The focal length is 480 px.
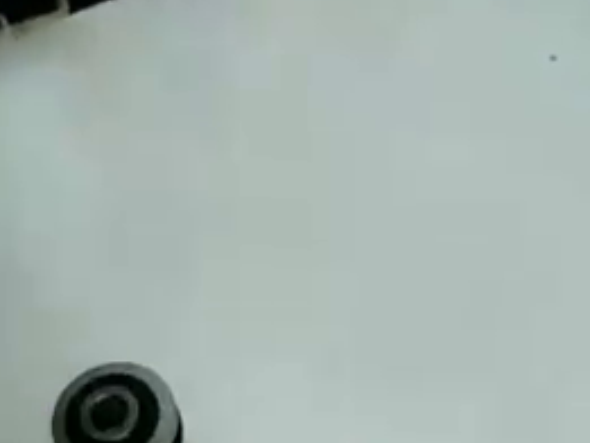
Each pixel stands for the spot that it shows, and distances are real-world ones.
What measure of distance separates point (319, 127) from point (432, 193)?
8.2cm

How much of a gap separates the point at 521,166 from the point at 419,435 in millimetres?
175

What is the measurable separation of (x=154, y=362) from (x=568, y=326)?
0.175 metres

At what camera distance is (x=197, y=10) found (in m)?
0.459

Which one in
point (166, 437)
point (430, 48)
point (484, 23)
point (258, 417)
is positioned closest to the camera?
point (166, 437)

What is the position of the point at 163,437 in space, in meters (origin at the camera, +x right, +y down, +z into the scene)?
(-0.037, 0.066, 0.130)

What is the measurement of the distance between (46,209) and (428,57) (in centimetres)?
30.3

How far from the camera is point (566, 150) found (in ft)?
0.900

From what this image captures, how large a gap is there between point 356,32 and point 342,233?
0.249 meters

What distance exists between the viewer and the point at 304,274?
0.202 metres

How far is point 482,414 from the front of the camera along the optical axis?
155mm

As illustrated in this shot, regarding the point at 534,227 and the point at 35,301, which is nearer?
the point at 35,301

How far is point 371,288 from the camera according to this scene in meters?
0.197

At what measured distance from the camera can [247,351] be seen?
0.175 metres

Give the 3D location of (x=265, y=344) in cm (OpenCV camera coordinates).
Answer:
(-1.0, 4.6, 17.7)

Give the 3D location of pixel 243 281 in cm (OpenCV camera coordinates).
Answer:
(-2.2, 2.5, 19.9)

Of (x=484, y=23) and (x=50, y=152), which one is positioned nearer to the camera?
(x=50, y=152)

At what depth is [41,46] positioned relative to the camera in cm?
42.3

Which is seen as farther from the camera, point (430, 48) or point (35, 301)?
point (430, 48)

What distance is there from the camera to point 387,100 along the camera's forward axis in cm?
30.9

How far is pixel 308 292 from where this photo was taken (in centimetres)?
19.6

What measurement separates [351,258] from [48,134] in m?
0.219

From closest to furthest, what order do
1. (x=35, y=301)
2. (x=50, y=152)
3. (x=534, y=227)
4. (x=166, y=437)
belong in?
(x=166, y=437) → (x=35, y=301) → (x=534, y=227) → (x=50, y=152)
